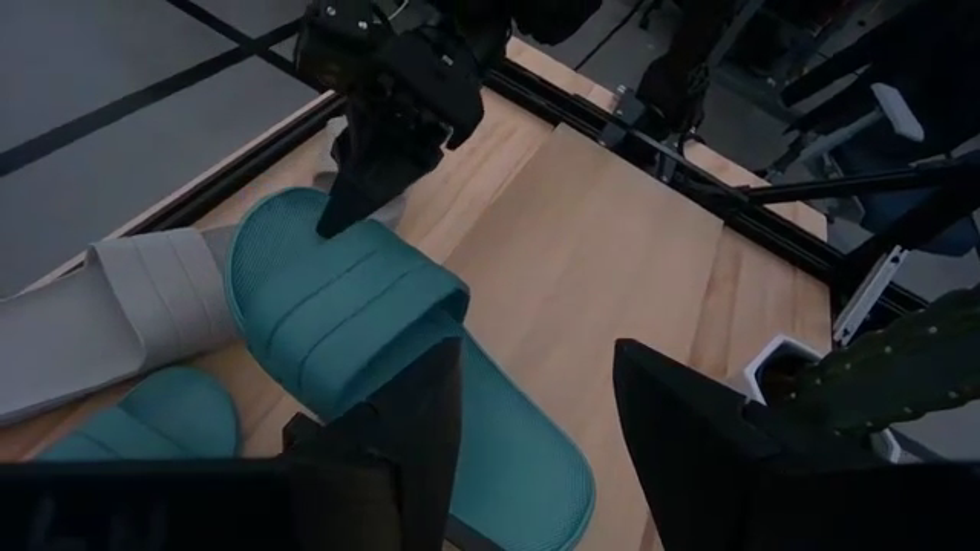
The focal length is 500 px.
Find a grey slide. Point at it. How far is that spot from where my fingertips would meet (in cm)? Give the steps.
Where the fingertips would meet: at (539, 366), depth ≈ 11.0 cm
Grey slide: at (130, 314), depth ≈ 35.6 cm
Ahead = object depth − fingertip depth = 35.6 − 11.0 = 24.6 cm
Right of the fingertips ≈ -27.3 cm
Down from the fingertips ≈ 0.6 cm
Straight-line distance = √(ahead² + right² + down²) = √(24.6² + (-27.3)² + 0.6²) = 36.8 cm
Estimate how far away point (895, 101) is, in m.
1.654
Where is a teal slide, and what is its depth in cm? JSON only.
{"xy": [345, 303], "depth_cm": 25.6}
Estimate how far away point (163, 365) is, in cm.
38.6
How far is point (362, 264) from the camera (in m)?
0.273
